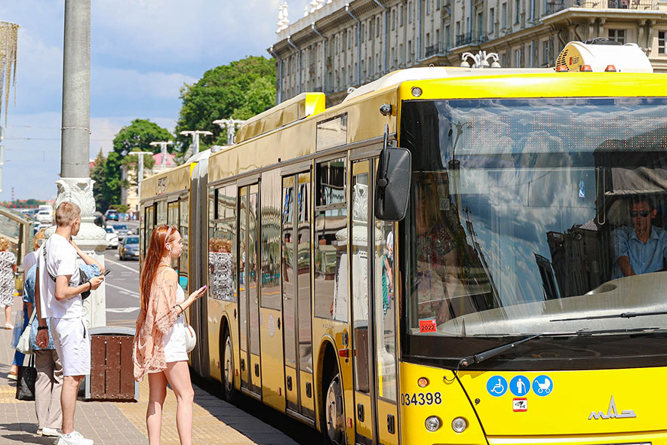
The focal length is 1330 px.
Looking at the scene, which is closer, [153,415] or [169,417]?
[153,415]

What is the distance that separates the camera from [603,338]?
316 inches

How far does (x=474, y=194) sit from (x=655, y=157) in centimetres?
119

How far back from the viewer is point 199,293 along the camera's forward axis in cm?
901

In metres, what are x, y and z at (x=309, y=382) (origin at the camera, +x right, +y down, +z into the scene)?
(-0.19, 1.27, 10.63)

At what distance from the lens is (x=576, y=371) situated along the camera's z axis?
8.02m

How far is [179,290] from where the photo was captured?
29.8ft

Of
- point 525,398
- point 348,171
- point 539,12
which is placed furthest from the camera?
point 539,12

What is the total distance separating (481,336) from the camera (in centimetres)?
798

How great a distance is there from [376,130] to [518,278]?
147 centimetres

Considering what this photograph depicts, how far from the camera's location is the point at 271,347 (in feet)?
39.6

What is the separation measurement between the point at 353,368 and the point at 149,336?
4.70 ft

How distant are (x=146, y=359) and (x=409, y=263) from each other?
2033 millimetres

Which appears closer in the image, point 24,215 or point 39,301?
point 39,301

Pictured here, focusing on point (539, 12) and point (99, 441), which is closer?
point (99, 441)

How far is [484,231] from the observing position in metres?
8.07

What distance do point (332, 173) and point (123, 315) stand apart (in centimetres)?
2301

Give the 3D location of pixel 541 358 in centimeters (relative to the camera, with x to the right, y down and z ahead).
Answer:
(125, 82, 799)

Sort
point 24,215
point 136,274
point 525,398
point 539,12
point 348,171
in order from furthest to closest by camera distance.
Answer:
1. point 539,12
2. point 136,274
3. point 24,215
4. point 348,171
5. point 525,398

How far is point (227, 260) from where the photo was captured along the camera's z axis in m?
14.1

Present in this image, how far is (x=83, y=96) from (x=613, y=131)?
774cm

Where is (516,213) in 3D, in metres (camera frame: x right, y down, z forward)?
(1.11, -0.05, 8.10)

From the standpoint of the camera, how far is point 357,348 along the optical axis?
9159 millimetres
